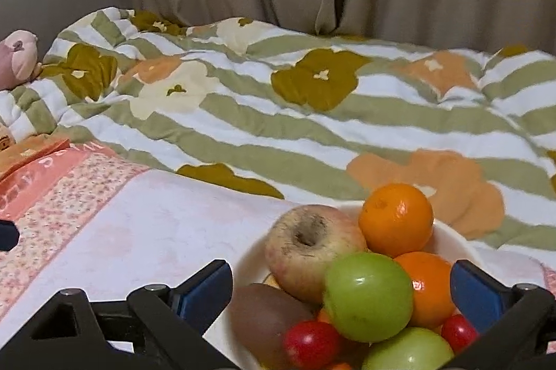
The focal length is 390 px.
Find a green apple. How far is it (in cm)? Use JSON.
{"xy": [369, 293], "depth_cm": 20.5}
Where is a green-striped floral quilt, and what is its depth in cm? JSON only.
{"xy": [244, 105], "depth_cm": 90.1}
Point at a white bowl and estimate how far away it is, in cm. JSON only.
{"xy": [447, 244], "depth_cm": 30.2}
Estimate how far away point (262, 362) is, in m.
0.230
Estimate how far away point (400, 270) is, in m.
0.216
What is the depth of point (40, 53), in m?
1.063
